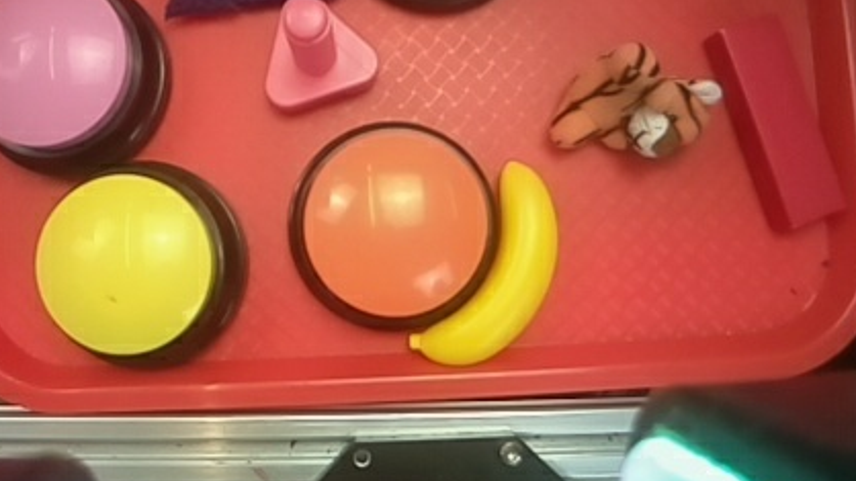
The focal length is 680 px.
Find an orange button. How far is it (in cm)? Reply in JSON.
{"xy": [396, 222], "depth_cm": 25.8}
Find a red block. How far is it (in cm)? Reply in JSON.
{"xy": [775, 123], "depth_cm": 28.2}
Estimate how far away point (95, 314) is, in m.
0.260
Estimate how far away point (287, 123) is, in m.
0.293
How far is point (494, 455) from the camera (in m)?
0.268
